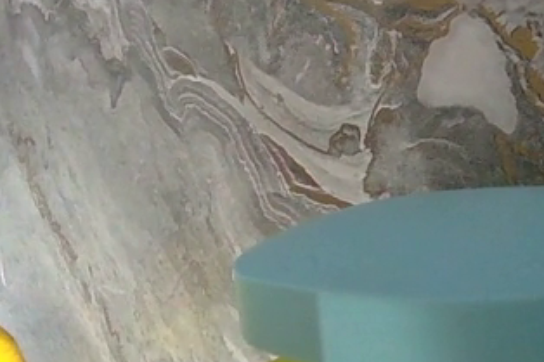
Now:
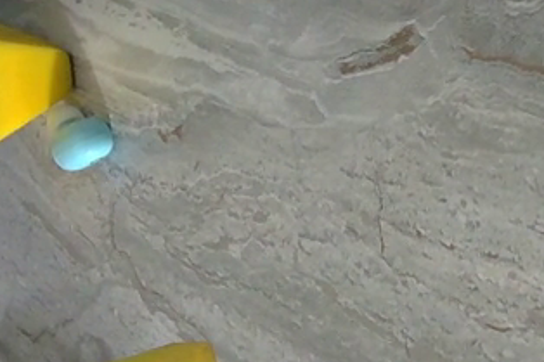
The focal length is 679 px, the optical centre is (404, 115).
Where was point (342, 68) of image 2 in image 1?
out of view
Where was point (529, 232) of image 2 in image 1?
out of view
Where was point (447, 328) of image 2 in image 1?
out of view
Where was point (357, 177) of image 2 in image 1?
out of view
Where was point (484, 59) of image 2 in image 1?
out of view
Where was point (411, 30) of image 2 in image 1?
out of view
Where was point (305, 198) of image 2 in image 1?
out of view
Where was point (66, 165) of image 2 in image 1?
out of view
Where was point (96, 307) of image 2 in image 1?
out of view
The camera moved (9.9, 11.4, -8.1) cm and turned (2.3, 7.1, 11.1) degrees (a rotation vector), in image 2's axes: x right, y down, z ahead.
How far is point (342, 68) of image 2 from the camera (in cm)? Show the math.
In image 1: out of view, so can't triangulate
Estimated depth ≈ 16.0 cm
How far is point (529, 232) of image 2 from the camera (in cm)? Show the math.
In image 1: out of view, so can't triangulate
Estimated depth ≈ 14.1 cm
